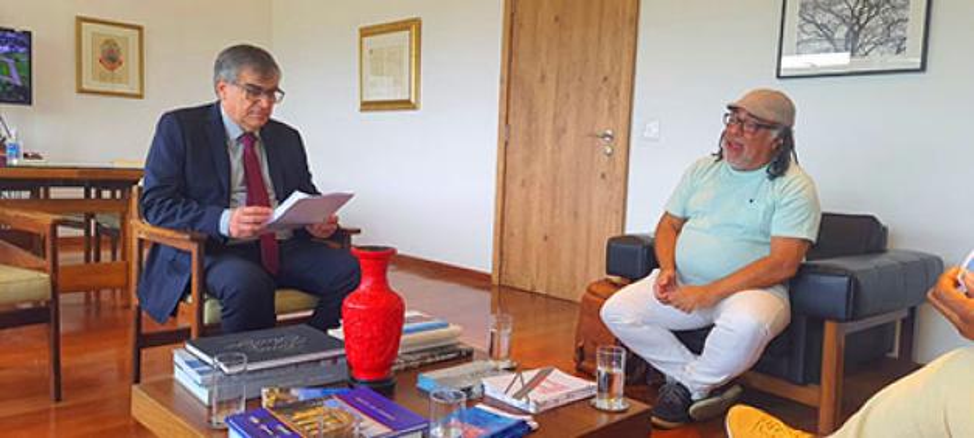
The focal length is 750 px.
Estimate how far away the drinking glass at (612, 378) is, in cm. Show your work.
Edge pixels: (609, 346), (609, 411)
True size ≈ 13.2 cm
Size in the image = 411 − 346 = 65 px
Depth = focal length × true size ÷ size in the image = 750 × 13.2 ÷ 65 = 152.3 cm
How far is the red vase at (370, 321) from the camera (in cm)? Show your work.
Edge pixels: (373, 245), (373, 382)
True size ≈ 26.0 cm
Size in the image = 382 − 245 = 137 px
Depth = focal length × true size ÷ size in the image = 750 × 26.0 ÷ 137 = 142.3 cm
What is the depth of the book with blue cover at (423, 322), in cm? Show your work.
Edge pixels: (402, 330), (448, 322)
True size ≈ 11.7 cm
Size in the image = √((448 − 402)² + (330 − 322)²) = 47 px
Depth = focal length × true size ÷ size in the image = 750 × 11.7 ÷ 47 = 186.7 cm
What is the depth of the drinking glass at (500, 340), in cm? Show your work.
Edge pixels: (500, 312), (500, 368)
True size ≈ 12.8 cm
Size in the image = 368 − 312 = 56 px
Depth = focal length × true size ÷ size in the image = 750 × 12.8 ÷ 56 = 171.4 cm
